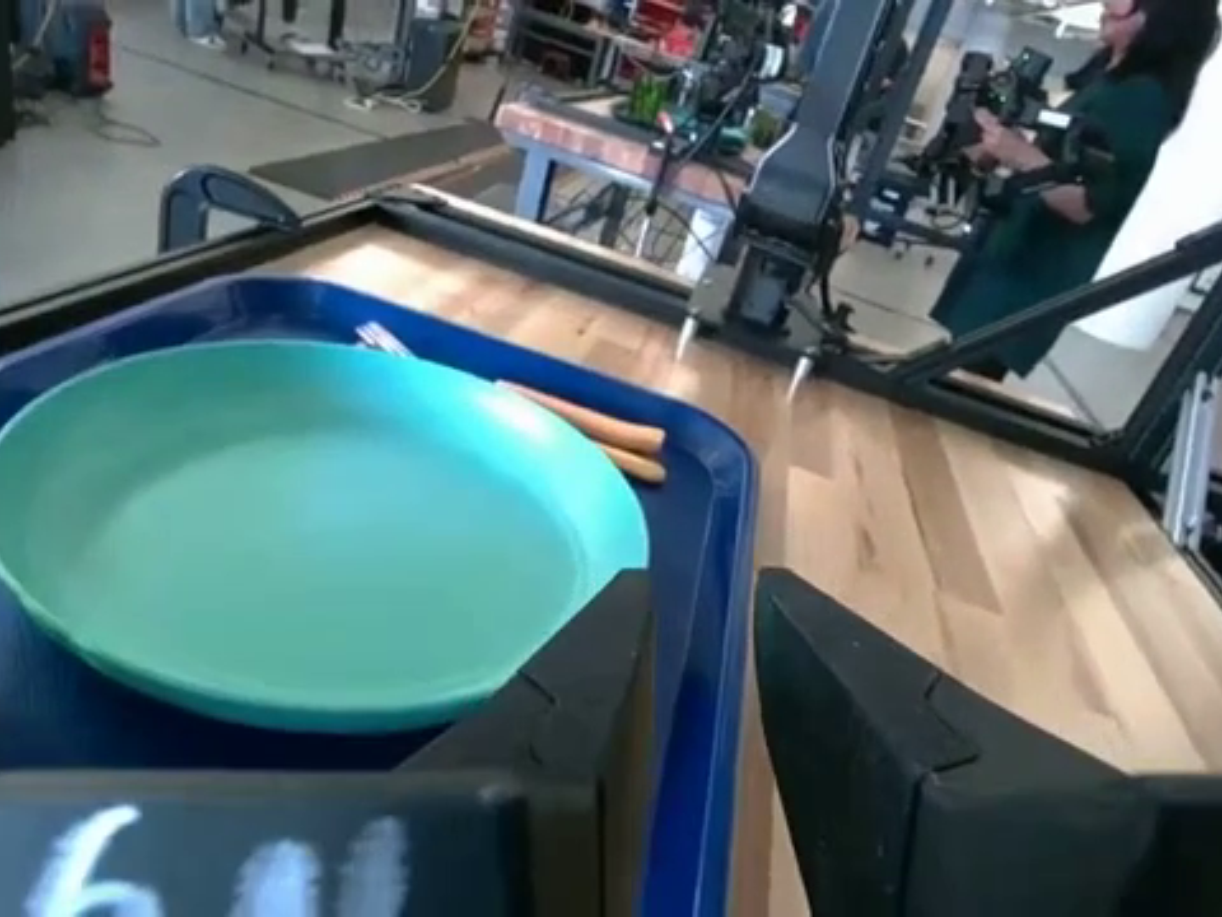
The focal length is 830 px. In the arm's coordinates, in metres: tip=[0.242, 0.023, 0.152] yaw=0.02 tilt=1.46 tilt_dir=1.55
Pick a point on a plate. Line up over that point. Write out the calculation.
Plate: pixel (306, 526)
Where the gripper would land: below the image
Error right in the image ≈ -0.114 m
Error up in the image ≈ 0.214 m
Image right, in the arm's axes = (cos(yaw), sin(yaw)) = (cos(0.02), sin(0.02)) = (1.000, 0.020)
Image up, in the arm's axes = (-sin(yaw), cos(yaw)) = (-0.020, 1.000)
Move = error right * image right + error up * image up = -0.114 * (1.000, 0.020) + 0.214 * (-0.020, 1.000) = (-0.118, 0.212) m
Target = tip + move = (0.242, 0.023) + (-0.118, 0.212) = (0.124, 0.235) m
Length of the move = sqrt((-0.118)^2 + 0.212^2) = 0.243 m
Already lined up (within 0.02 m)? 0.243 >= 0.02, so no
